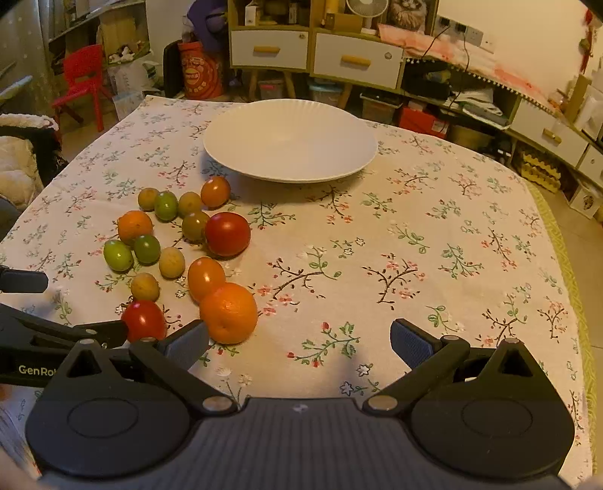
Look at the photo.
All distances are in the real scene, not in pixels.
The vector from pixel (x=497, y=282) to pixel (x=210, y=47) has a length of 147 centimeters.
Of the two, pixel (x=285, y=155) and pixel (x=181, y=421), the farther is pixel (x=285, y=155).
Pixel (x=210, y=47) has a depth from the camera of 104 centimeters.
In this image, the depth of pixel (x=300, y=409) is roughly 5 centimeters.
